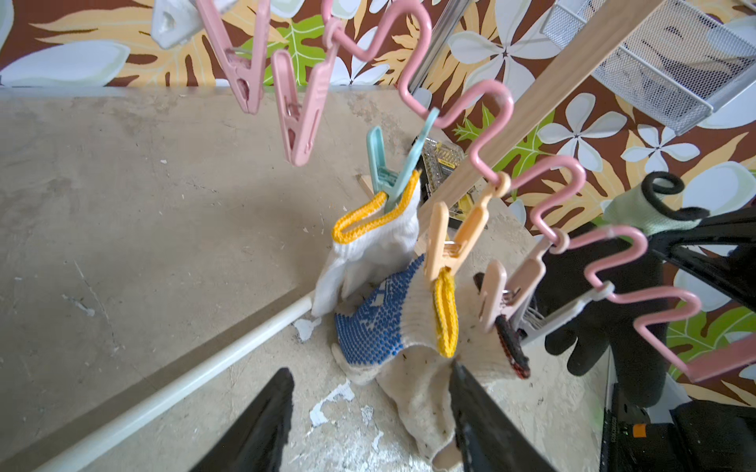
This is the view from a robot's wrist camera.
A crop window is centered on the white clip seen at (539, 325). To re-center it on the teal clip seen at (390, 182), which way should it slide, right or left?
left
If this picture were rotated 180 degrees, would the teal clip seen at (390, 182) end up to the left or right of the white clip seen at (539, 325)?
right
If you rotated this photo by 180 degrees, would the teal clip seen at (390, 182) be the lower of the two, compared with the white clip seen at (539, 325)?
yes
